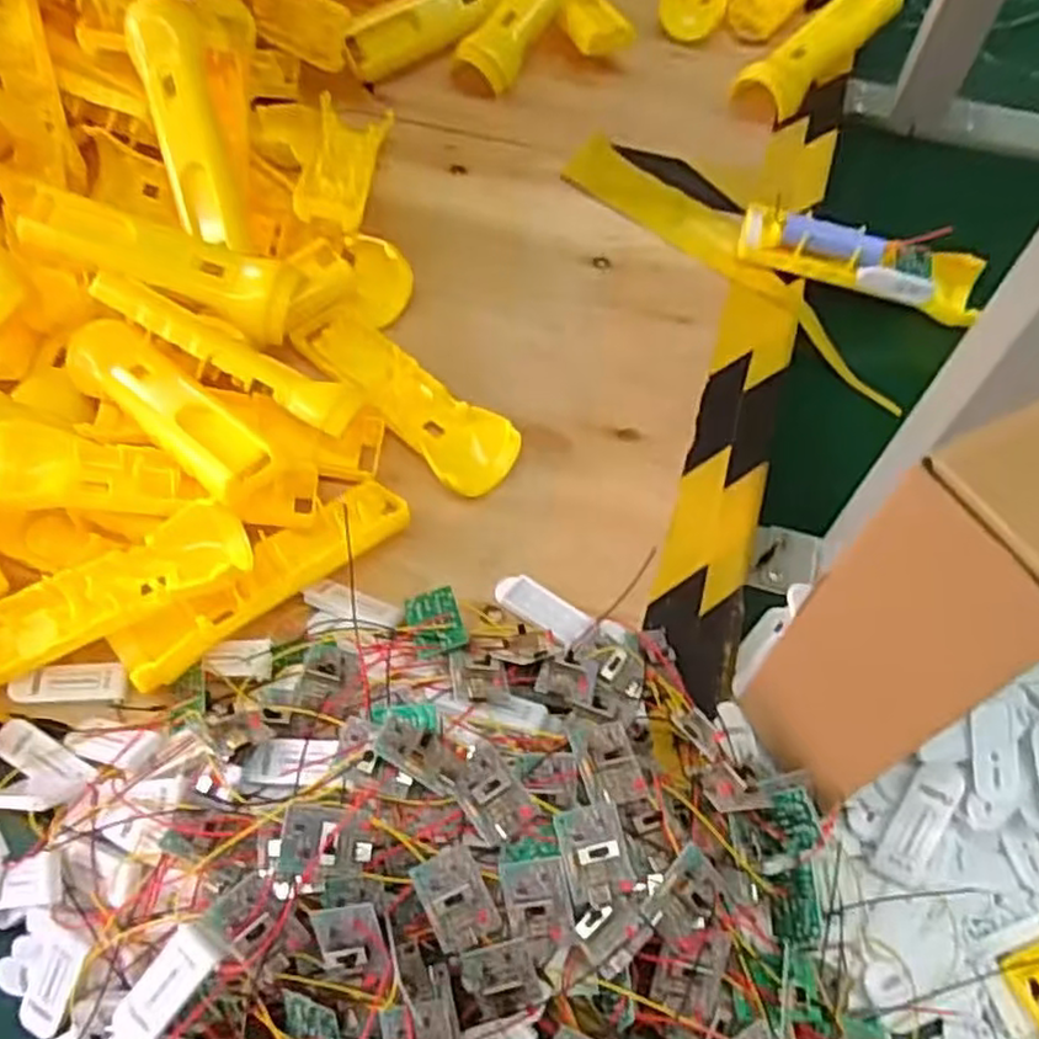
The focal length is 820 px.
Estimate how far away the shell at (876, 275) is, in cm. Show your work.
Opposite edges: (738, 238), (971, 294)
True size ≈ 15.7 cm
Apparent size = sqrt((971 - 738)^2 + (294 - 238)^2) = 240 px
Depth = focal length * true size / apparent size = 820 * 15.7 / 240 = 53.6 cm
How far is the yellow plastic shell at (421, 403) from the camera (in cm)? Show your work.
Opposite edges: (328, 318), (505, 480)
True size ≈ 14.3 cm
Apparent size = sqrt((505 - 328)^2 + (480 - 318)^2) = 240 px
Depth = focal length * true size / apparent size = 820 * 14.3 / 240 = 48.9 cm
